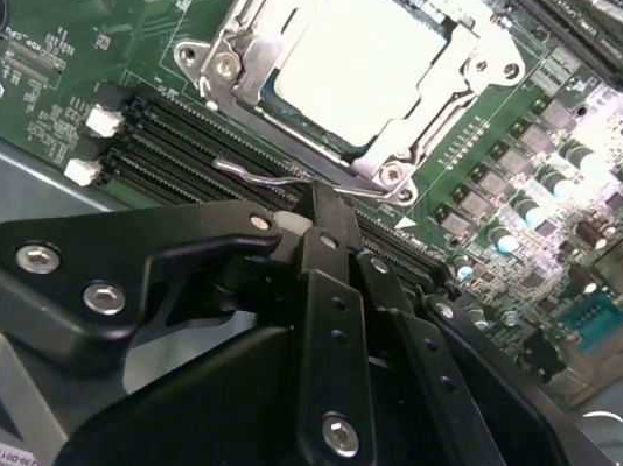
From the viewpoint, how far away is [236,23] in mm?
145

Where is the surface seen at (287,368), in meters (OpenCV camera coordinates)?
(-0.004, 0.023, 0.077)

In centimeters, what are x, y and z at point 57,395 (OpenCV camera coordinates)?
(-3.6, 2.3, 6.4)

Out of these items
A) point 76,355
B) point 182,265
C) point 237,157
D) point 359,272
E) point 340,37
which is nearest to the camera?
point 76,355

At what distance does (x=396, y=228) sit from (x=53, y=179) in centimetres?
13.5

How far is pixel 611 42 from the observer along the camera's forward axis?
156 mm

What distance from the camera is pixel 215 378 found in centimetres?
7.1

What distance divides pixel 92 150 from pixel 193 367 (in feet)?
0.358

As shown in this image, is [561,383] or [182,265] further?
[561,383]

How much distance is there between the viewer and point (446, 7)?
0.147m

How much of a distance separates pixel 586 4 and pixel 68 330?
173 mm

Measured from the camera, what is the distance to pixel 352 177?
17.8 centimetres

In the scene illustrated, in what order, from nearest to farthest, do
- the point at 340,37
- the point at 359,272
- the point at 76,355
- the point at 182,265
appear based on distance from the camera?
the point at 76,355, the point at 182,265, the point at 359,272, the point at 340,37

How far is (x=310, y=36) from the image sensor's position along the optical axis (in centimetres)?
14.6

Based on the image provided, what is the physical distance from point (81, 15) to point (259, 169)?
78mm

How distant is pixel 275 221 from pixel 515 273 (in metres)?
0.136

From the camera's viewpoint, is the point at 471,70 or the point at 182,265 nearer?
the point at 182,265

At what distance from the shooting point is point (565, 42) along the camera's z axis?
0.513 feet

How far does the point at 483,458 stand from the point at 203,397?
0.142 feet

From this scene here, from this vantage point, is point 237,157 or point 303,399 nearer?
point 303,399

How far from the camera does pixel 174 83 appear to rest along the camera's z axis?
0.520ft

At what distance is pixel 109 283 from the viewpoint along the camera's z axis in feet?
0.238

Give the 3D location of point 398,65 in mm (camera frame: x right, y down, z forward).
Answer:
(28, -55, 152)
